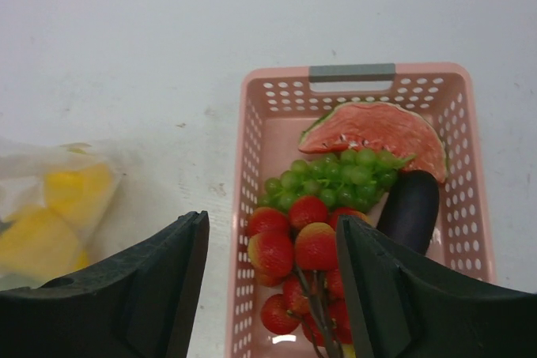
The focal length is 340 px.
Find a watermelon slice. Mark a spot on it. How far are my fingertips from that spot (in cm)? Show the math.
Where the fingertips would meet: pixel (270, 218), depth ≈ 14.9 cm
Watermelon slice: pixel (376, 126), depth ≈ 34.7 cm
Forward = object depth - fingertip depth = 34.7 - 14.9 = 19.8 cm
Right of the fingertips ≈ 10.4 cm
Down from the fingertips ≈ -6.9 cm
Total distance = √(forward² + right² + down²) = √(19.8² + 10.4² + (-6.9)²) = 23.4 cm
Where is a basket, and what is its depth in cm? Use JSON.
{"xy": [288, 97], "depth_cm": 36.0}
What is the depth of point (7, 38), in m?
0.488
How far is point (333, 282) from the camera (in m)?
0.283
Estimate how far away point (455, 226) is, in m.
0.315
